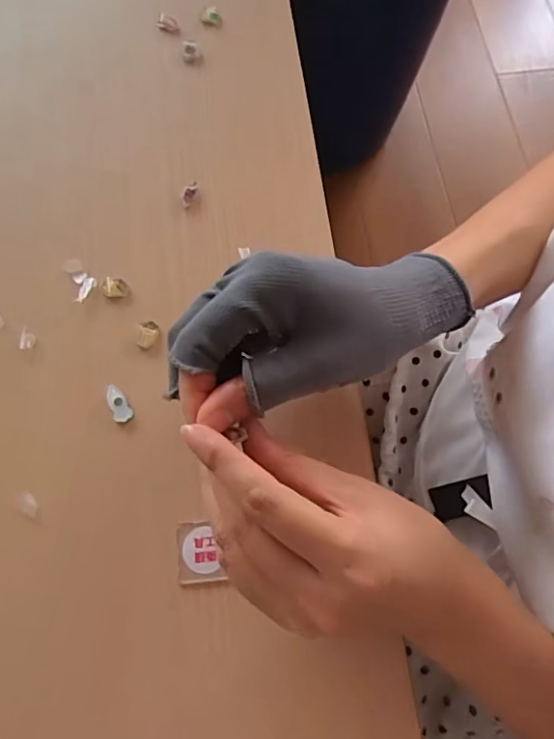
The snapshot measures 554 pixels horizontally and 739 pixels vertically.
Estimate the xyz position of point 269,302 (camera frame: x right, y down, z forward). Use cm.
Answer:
(-0.3, -2.8, 23.2)

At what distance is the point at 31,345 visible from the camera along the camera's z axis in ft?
1.034

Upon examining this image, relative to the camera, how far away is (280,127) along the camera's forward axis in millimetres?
377

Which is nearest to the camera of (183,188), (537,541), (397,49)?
(537,541)

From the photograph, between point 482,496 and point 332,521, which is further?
point 482,496

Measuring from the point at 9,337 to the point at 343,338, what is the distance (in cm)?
19.9

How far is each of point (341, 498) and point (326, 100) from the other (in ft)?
2.905

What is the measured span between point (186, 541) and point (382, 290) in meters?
0.160

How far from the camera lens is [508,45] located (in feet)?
4.657

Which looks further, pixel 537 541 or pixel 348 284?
pixel 537 541

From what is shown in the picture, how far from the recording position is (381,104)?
3.331 ft

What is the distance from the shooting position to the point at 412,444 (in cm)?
51.5

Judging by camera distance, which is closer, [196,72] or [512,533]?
[512,533]

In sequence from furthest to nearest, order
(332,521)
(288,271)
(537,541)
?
1. (537,541)
2. (288,271)
3. (332,521)

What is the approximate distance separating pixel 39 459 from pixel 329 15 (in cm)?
74.0

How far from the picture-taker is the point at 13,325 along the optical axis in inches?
12.73

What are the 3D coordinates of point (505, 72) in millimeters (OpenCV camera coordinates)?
(519, -676, 1267)

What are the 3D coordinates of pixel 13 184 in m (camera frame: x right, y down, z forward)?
(-0.173, -0.121, 0.356)

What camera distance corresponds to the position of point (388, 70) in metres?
0.933

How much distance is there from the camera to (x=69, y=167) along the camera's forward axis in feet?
1.165

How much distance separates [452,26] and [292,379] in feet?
4.639

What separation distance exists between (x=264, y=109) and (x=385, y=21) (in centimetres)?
56.3

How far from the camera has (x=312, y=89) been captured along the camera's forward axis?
3.013 feet
